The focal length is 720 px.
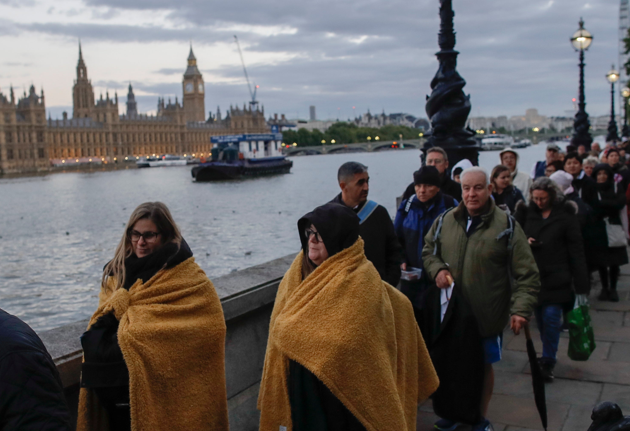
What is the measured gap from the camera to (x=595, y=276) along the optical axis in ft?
32.1

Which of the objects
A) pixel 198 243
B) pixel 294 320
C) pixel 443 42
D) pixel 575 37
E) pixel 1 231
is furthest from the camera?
pixel 1 231

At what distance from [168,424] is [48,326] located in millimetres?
10944

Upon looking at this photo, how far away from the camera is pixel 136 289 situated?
113 inches

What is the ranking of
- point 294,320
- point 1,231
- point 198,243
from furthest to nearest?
point 1,231 > point 198,243 > point 294,320

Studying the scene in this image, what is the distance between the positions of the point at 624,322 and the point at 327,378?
5611 mm

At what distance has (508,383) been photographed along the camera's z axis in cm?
558

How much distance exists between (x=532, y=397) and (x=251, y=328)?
7.06 ft

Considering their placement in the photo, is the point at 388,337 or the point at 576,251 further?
the point at 576,251

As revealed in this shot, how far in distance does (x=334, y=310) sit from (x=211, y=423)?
2.60 feet

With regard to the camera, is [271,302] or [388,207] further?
[388,207]

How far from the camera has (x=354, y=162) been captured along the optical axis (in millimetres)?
4583

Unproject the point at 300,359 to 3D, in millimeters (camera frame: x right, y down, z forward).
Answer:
(-56, 538, 2702)

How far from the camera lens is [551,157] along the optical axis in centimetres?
876

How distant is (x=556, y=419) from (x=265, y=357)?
237cm

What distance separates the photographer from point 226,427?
10.4 feet

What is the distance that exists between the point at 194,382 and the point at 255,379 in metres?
1.59

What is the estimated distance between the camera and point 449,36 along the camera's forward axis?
26.9 feet

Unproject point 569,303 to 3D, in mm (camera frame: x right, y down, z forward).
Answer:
(1939, 683, 5822)

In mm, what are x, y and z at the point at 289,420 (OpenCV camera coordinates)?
(-99, 779, 2740)

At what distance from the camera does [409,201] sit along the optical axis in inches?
209

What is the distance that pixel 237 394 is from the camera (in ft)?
14.2

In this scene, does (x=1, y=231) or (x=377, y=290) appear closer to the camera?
(x=377, y=290)
